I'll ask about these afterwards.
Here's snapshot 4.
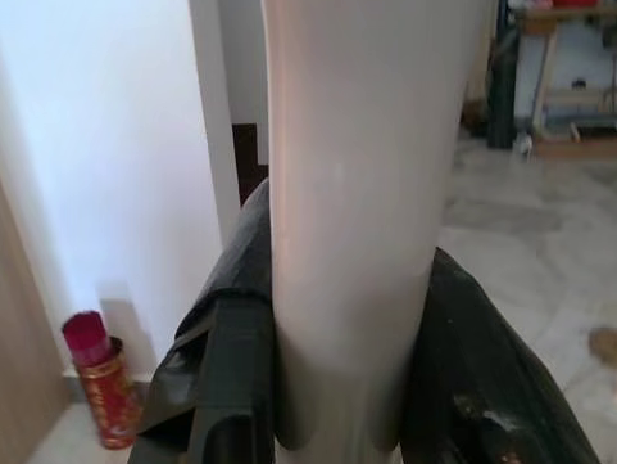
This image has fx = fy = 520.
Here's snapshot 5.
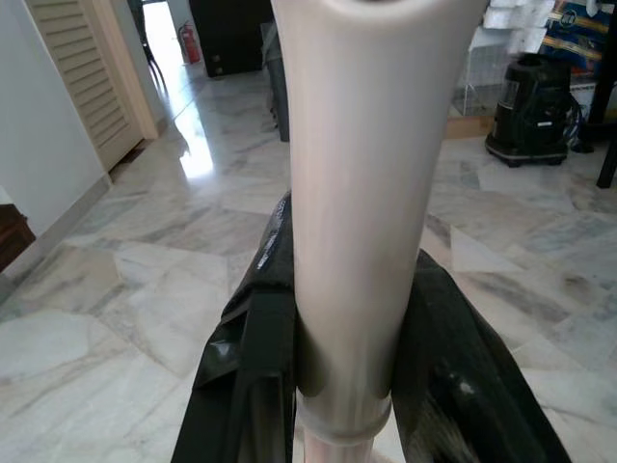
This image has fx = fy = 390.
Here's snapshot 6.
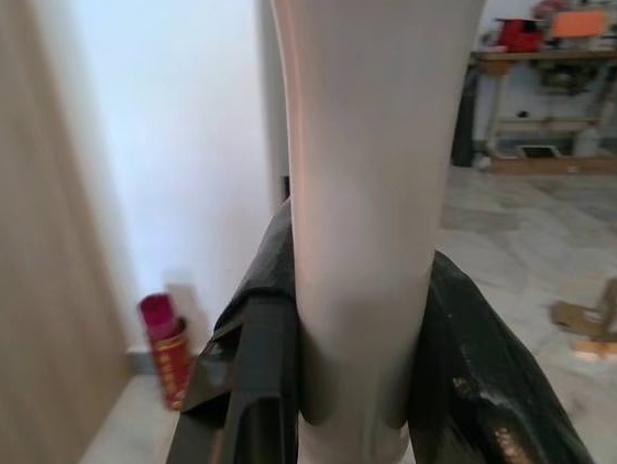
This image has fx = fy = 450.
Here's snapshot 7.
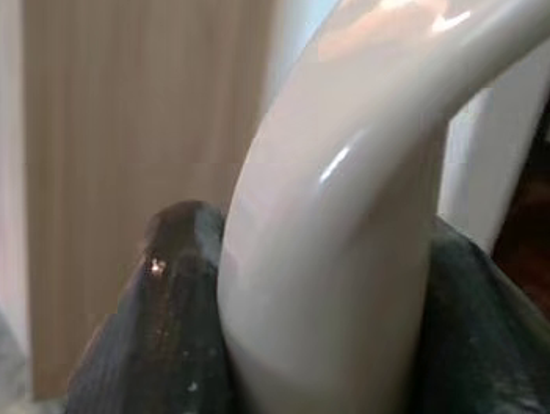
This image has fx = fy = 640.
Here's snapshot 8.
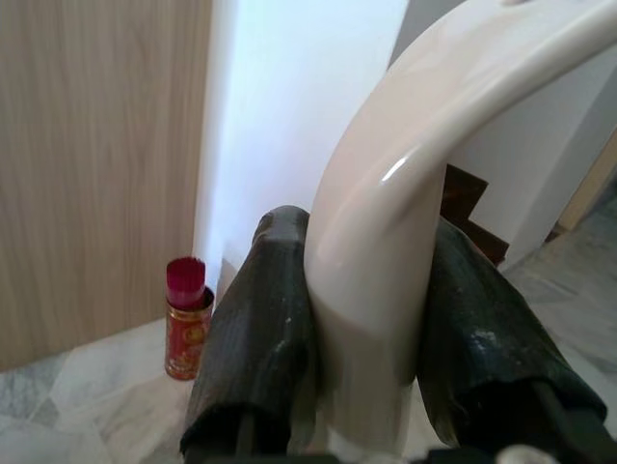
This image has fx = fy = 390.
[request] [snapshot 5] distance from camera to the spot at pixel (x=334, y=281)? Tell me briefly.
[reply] Estimated at 6.1 centimeters.
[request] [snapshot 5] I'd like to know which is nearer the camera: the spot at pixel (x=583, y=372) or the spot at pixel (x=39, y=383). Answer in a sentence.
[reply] The nearer one is the spot at pixel (x=583, y=372).
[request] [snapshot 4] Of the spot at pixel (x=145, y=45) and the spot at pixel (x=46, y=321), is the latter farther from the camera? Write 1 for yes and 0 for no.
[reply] 1
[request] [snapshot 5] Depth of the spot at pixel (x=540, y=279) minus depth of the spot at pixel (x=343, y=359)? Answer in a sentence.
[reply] The gap is 103.3 centimeters.
